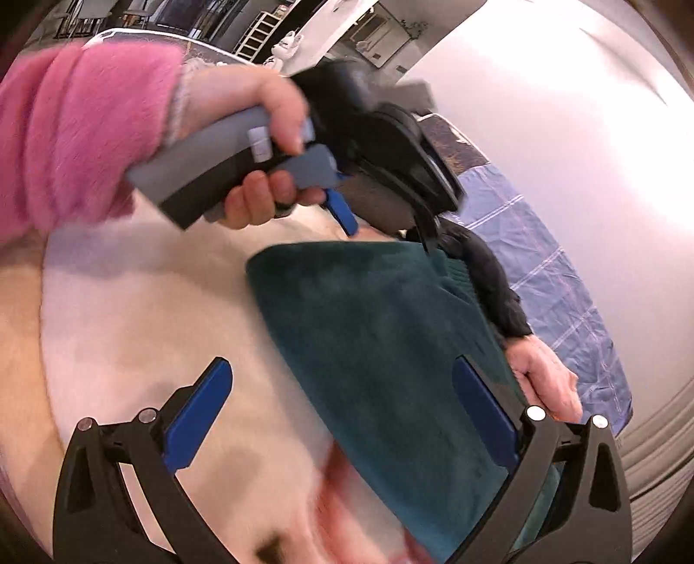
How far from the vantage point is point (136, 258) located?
0.141 m

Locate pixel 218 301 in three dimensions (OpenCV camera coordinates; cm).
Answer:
(-8.6, 1.3, 17.1)

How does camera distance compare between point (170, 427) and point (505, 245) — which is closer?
point (170, 427)

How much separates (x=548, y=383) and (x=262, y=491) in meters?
0.431

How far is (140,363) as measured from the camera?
0.356ft

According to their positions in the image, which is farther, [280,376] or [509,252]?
[509,252]

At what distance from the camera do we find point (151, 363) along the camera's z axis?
0.113 metres

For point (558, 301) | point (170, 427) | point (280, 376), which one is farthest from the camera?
point (558, 301)

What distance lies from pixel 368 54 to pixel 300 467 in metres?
4.174

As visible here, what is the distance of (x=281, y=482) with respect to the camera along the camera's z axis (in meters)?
0.116

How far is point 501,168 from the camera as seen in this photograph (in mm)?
1084

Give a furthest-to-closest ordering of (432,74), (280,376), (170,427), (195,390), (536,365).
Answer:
1. (432,74)
2. (536,365)
3. (280,376)
4. (195,390)
5. (170,427)

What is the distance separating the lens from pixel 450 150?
1.125 m

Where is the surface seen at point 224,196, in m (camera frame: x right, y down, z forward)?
(-0.065, -0.048, 0.131)

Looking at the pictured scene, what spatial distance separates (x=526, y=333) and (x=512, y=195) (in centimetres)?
91.3

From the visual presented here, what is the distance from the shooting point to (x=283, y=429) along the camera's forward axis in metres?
0.142

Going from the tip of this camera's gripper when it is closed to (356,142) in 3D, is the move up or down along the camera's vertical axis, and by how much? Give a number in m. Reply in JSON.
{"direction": "up", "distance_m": 0.120}

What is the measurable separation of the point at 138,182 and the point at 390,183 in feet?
0.483

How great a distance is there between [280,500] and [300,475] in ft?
0.070

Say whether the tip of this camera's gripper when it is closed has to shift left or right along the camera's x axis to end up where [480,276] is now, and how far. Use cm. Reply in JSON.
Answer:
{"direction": "right", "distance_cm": 20.8}

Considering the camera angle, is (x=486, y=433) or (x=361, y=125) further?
(x=361, y=125)

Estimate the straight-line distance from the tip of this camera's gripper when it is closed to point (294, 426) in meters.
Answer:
0.064

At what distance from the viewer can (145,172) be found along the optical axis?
9.3cm

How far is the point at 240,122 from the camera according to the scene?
0.116 m

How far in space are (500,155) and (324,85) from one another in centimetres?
137.5

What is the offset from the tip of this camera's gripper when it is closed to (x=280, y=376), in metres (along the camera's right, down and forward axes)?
(-0.042, 0.025, 0.036)

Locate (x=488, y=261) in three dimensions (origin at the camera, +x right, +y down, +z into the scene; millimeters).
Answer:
(223, -33, 368)
